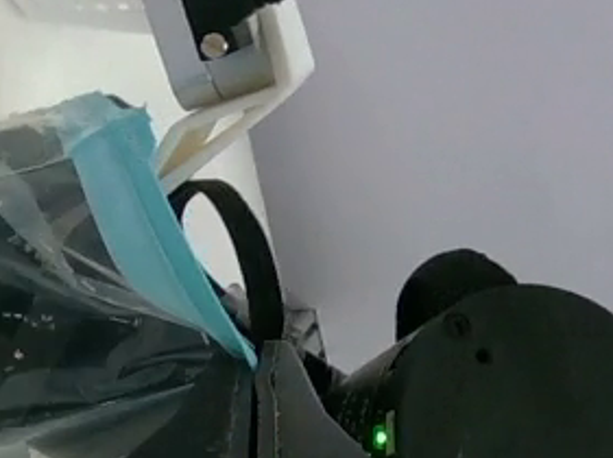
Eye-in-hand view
Is pixel (441, 450) nearer the camera than pixel (452, 208) is?
=> yep
hey which is further back, pixel (208, 18) or pixel (238, 155)
Tell me briefly.
=> Pixel (238, 155) is the more distant one.
How much further from the camera does pixel (566, 16) appear to be than pixel (88, 88) in cm? Tell me briefly.
=> Pixel (566, 16) is 14.7 centimetres farther back.
How far into the scene is pixel (574, 413), counting from the camera in cm? Tell me briefly.
=> Depth: 14.6 centimetres.
Let me check the distance from pixel (452, 208) to pixel (441, 450). In cm, please. Tell me briefly.
=> I'd say 58.7 centimetres.
Can you measure pixel (88, 88) to pixel (208, 18) in cm? Tell me briefly.
=> It's about 34.4 centimetres.
